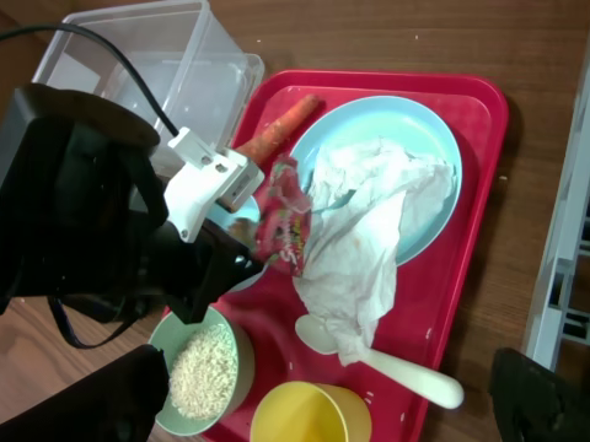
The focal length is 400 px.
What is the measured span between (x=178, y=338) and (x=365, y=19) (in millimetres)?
424

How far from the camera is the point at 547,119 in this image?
1.093 feet

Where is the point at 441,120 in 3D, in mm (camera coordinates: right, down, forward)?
(135, -92, 355)

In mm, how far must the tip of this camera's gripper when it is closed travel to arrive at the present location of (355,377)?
277

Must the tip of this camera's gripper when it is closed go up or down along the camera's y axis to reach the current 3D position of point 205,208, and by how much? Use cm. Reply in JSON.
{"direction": "up", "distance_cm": 4.4}

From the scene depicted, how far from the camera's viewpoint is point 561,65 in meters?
0.34

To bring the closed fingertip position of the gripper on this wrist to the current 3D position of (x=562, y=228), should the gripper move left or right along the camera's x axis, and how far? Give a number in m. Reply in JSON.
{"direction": "right", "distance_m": 0.146}

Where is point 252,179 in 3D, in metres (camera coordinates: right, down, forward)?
(-0.031, -0.031, 0.306)

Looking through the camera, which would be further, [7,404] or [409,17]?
[7,404]

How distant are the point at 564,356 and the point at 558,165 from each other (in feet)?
0.51

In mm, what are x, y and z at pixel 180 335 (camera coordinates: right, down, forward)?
(-121, 122, 434)

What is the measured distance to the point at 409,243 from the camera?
335mm

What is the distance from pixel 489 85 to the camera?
350 mm

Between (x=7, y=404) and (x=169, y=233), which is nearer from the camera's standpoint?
(x=169, y=233)

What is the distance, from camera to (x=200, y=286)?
11.44 inches

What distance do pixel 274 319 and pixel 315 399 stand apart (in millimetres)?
99

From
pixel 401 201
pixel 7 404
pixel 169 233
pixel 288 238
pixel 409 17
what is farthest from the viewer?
pixel 7 404

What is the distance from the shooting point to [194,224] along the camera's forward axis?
0.953ft

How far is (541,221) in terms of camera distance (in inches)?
12.28

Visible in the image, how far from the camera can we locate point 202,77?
0.47 metres

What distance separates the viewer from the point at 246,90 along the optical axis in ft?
1.71

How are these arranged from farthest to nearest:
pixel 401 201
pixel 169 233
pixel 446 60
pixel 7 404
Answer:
pixel 7 404 → pixel 446 60 → pixel 401 201 → pixel 169 233

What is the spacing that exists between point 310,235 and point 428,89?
18.9 cm

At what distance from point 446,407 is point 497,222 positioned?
0.16 m

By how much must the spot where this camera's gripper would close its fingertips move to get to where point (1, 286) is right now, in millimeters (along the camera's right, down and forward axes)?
(-159, 0, 124)

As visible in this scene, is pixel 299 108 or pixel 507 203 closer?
pixel 507 203

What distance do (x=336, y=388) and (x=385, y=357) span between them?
0.05 metres
